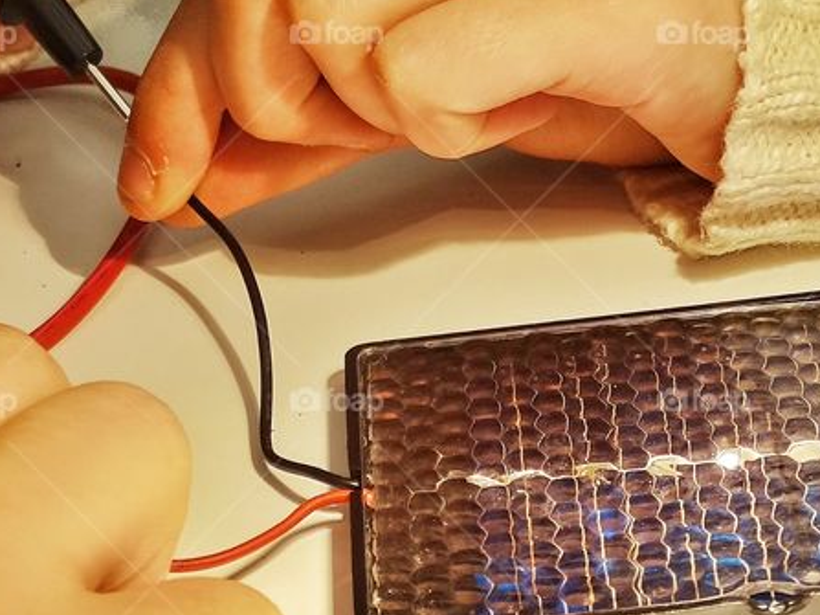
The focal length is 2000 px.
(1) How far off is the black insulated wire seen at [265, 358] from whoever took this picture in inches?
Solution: 11.5 inches
